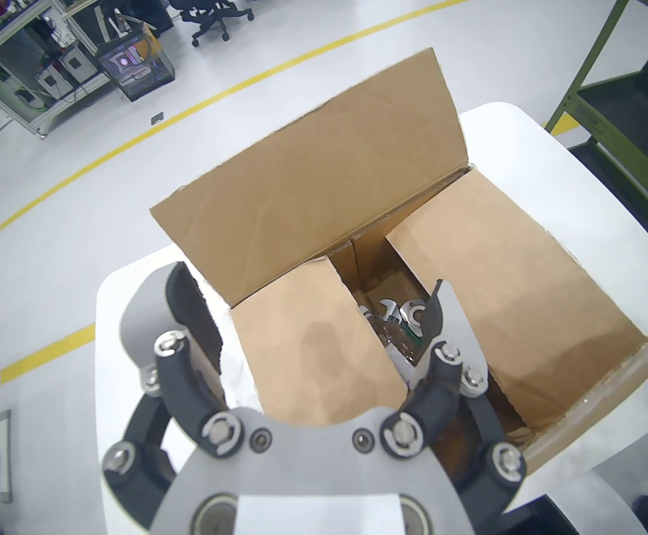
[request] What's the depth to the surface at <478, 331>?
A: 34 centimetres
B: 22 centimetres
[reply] B
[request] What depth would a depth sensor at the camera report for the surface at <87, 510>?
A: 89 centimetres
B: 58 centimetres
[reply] A
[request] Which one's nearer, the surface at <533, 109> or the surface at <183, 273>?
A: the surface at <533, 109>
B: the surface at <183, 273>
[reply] B
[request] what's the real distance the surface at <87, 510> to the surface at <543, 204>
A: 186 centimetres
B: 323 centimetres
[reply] A
